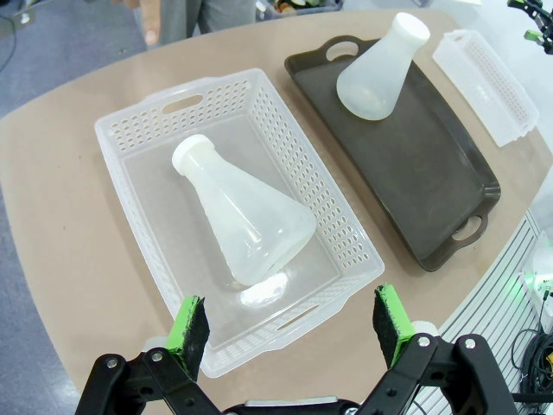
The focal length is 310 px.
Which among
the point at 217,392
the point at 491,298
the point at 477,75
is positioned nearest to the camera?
the point at 217,392

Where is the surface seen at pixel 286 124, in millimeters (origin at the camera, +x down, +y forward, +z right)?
(-104, 367, 12)

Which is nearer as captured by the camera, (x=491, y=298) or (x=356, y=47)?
(x=356, y=47)

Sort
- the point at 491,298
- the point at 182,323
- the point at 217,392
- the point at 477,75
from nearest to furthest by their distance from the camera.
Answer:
the point at 182,323, the point at 217,392, the point at 477,75, the point at 491,298

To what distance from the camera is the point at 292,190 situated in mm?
405

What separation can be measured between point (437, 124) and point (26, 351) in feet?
5.11

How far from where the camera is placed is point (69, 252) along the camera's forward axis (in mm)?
314

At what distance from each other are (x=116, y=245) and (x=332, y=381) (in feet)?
1.01

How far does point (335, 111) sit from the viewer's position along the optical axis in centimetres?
46.8

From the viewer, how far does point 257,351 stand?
0.26 m

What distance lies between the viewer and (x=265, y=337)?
0.29m

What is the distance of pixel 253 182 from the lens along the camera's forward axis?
327mm

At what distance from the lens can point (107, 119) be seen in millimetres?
296

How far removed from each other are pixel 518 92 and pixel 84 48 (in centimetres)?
198.7

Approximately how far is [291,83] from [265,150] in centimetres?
13.9

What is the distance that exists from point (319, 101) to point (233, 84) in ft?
0.52

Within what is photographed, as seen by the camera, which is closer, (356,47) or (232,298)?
(232,298)

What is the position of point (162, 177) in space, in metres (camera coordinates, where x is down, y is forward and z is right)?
(-0.042, 0.369, -0.141)

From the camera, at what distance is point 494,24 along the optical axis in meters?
1.01

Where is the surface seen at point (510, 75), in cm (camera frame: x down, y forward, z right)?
(-35.5, 59.8, 61.2)

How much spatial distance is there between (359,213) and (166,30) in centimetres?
83.9

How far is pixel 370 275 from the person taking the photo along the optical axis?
31.0 cm

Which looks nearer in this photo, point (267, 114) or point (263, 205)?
point (263, 205)
